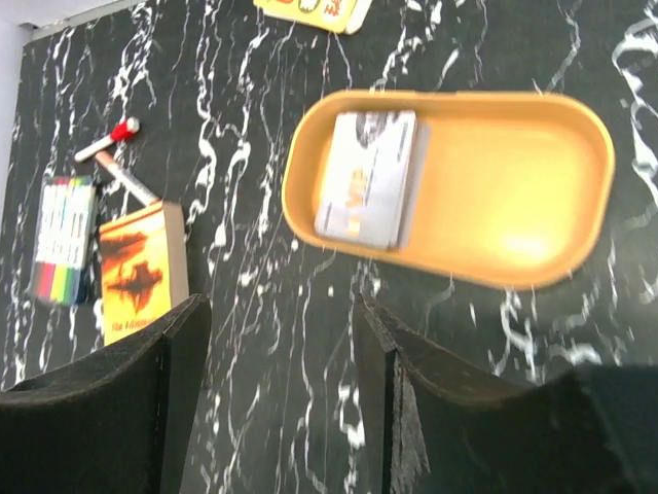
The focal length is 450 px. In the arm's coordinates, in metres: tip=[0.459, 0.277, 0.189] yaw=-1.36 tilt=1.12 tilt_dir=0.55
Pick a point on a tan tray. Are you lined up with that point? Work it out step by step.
Tan tray: pixel (517, 174)
Where the gripper would land, going straight down: (436, 308)
Offset right in the picture ≈ 0.056 m
Offset up in the picture ≈ 0.078 m
Picture right, in the arm's axes = (cos(yaw), sin(yaw)) = (cos(-1.36), sin(-1.36)) = (0.209, -0.978)
Picture up, in the arm's axes = (-sin(yaw), cos(yaw)) = (0.978, 0.209)
Move = offset right · picture right + offset up · picture up = 0.056 · (0.209, -0.978) + 0.078 · (0.978, 0.209) = (0.088, -0.038) m
New position = tip + move = (0.459, 0.277) + (0.088, -0.038) = (0.547, 0.239) m
Length of the move = √(0.088² + (-0.038)²) = 0.096 m
Lined up (within 0.02 m)? 0.096 ≥ 0.02, so no
